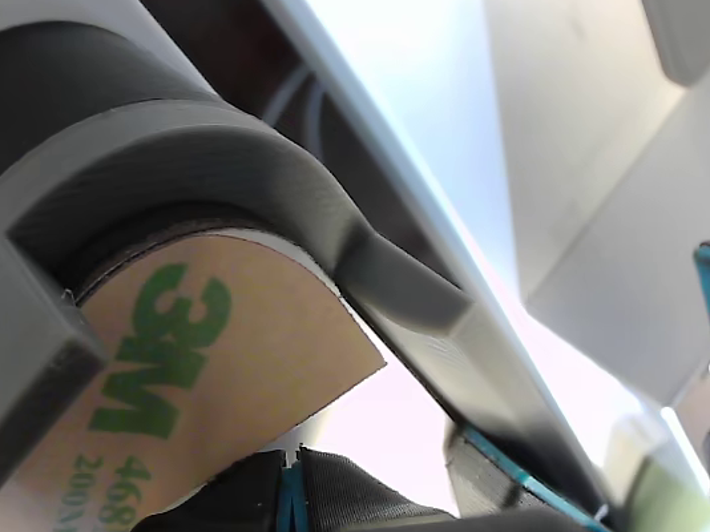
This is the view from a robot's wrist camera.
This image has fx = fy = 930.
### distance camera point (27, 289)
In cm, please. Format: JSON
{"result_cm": 8.6}

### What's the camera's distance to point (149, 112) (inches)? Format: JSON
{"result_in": 4.1}

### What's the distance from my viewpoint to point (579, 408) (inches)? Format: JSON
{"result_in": 16.2}

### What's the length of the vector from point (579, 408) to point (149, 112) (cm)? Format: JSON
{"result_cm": 34.3}

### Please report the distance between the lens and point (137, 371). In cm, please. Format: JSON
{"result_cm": 10.5}

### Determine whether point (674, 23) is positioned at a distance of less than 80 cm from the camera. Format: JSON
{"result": true}

